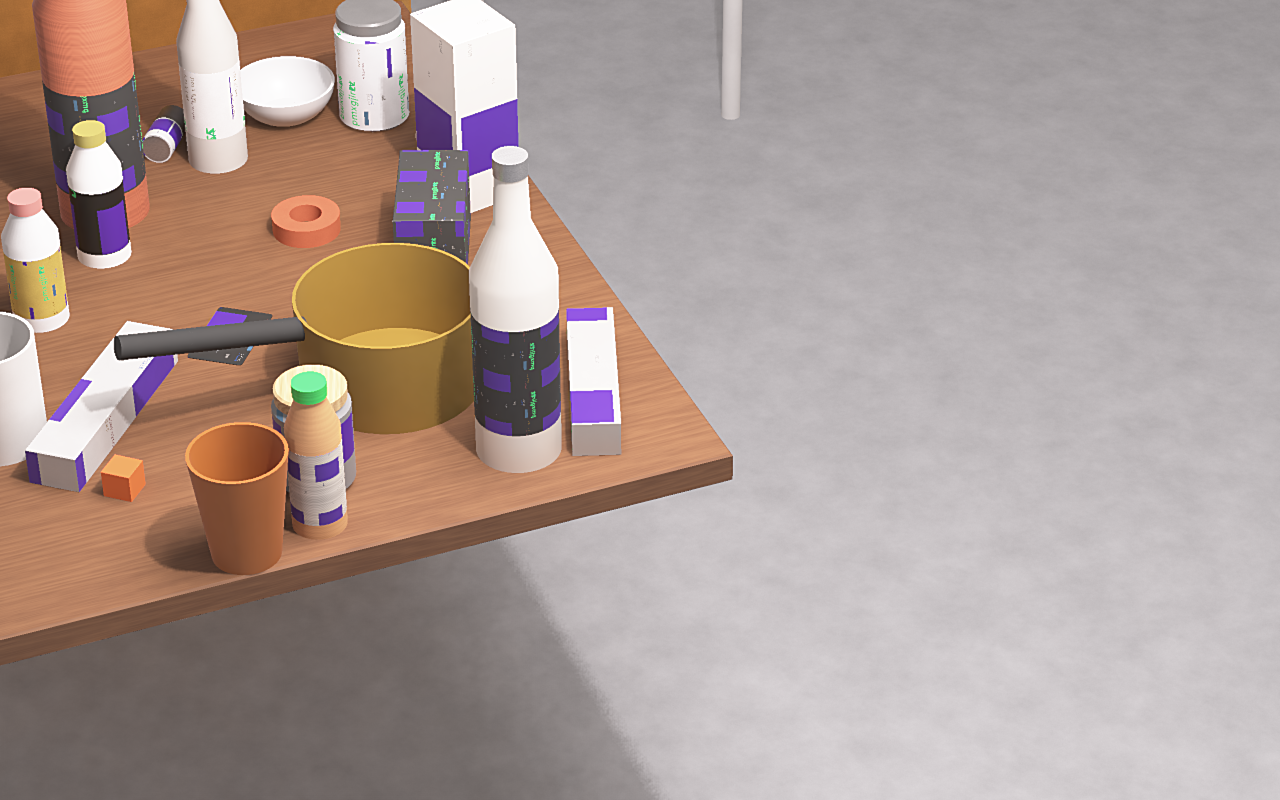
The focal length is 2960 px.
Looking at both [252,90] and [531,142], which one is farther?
[531,142]

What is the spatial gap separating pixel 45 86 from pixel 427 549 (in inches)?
25.53

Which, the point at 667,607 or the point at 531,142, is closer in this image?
the point at 667,607

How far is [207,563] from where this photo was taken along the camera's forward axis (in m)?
2.49

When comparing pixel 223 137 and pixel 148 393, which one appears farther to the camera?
pixel 223 137

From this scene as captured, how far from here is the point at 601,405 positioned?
261.1cm

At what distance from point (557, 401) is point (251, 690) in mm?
930

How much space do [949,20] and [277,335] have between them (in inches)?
88.85

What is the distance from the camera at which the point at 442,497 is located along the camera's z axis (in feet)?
8.41

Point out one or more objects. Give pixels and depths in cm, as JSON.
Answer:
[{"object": "box", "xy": [465, 86], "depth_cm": 284.9}]

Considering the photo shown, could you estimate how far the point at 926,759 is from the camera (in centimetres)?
326.9

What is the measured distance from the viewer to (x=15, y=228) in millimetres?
2710

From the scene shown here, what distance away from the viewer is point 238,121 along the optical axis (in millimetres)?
2979

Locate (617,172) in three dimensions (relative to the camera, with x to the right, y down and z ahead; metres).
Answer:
(-0.032, -0.329, 4.273)

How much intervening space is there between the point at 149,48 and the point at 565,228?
584 mm

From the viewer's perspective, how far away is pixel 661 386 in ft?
8.85

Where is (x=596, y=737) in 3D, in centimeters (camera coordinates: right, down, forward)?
(-4.9, 37.6, 329.9)

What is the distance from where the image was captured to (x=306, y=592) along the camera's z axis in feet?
11.50
